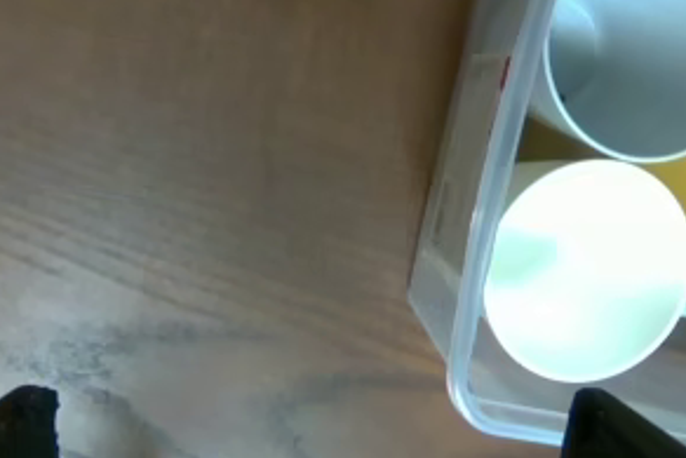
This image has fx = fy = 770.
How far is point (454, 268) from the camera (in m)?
0.258
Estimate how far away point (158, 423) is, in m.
0.337
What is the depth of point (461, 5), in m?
0.335
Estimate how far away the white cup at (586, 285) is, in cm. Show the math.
Real span ~ 7.6 cm
Opposite edges: (561, 379), (620, 163)
Apparent span = sqrt((620 - 561)**2 + (379 - 163)**2) = 224 px
Depth = focal length * real span / apparent span = 770 * 7.6 / 224 = 26.1 cm
